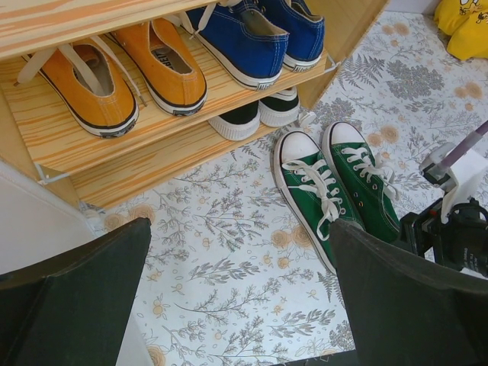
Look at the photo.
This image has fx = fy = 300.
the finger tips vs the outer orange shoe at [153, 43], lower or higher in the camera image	lower
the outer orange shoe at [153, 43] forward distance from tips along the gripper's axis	9.9 inches
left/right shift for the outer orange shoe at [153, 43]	left 3.9 inches
